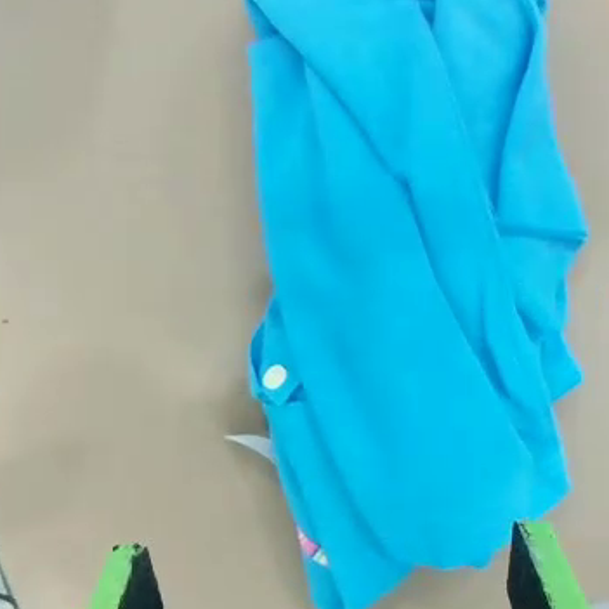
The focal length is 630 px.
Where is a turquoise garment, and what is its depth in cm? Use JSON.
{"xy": [425, 231], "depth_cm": 26.4}
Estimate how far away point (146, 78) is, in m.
0.284
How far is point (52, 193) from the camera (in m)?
0.291
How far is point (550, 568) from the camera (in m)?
0.116
